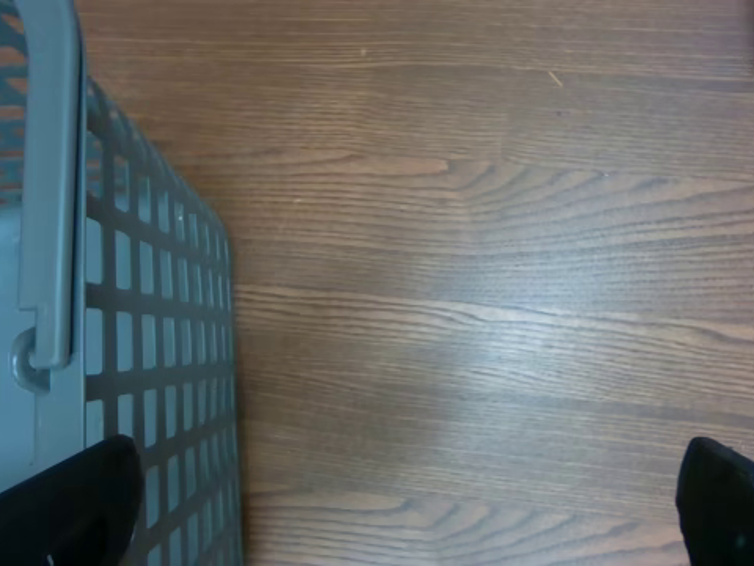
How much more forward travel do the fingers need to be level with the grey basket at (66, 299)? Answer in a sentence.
The forward offset of the grey basket from the gripper's fingertips along the tool axis is 7.5 cm.
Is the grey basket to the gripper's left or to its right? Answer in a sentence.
To line up with the grey basket, the gripper must shift left.
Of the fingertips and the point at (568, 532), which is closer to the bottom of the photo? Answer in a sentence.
The point at (568, 532) is closer to the bottom edge than the fingertips.
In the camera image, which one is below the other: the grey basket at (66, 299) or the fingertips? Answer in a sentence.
In the camera image, the fingertips are below the grey basket at (66, 299).
